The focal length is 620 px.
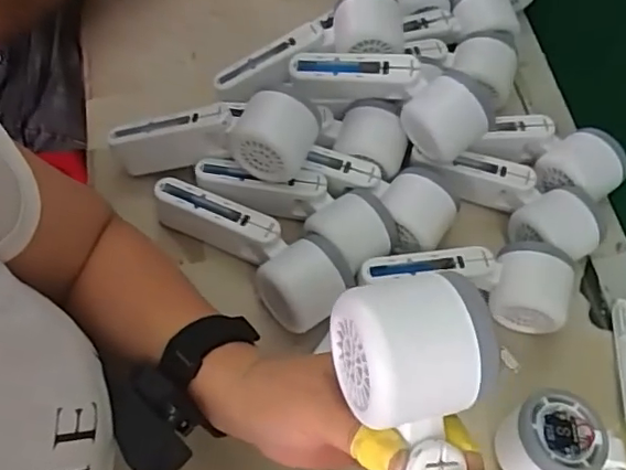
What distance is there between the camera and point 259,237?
462 mm

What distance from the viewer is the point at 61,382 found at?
0.990 feet

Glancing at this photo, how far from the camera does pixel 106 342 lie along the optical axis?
1.168ft

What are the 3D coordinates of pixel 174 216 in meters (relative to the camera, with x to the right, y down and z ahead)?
(-0.111, -0.015, 0.498)

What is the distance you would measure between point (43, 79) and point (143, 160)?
321 mm

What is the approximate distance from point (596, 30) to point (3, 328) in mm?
1167

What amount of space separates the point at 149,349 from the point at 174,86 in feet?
0.916

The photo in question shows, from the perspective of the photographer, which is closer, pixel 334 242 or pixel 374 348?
pixel 374 348

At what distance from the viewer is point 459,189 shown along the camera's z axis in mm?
523

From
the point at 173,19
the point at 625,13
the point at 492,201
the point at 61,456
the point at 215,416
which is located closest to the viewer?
the point at 61,456

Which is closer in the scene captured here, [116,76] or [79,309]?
[79,309]

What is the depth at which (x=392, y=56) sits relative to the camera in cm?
48.8

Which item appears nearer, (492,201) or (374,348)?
(374,348)

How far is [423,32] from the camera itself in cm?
56.4

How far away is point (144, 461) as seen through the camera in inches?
13.03

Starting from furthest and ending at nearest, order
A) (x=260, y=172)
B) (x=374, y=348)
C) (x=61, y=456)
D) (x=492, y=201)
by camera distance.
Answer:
(x=492, y=201)
(x=260, y=172)
(x=61, y=456)
(x=374, y=348)

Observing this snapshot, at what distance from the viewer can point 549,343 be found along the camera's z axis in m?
0.496

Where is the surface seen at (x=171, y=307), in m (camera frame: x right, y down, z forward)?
(-0.085, 0.043, 0.369)

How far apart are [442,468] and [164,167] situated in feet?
1.101

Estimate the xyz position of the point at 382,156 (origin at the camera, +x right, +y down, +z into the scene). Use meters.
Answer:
(0.057, -0.064, 0.502)

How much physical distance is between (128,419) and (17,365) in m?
0.077

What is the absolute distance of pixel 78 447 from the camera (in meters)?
0.307

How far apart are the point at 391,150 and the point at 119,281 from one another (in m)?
0.243
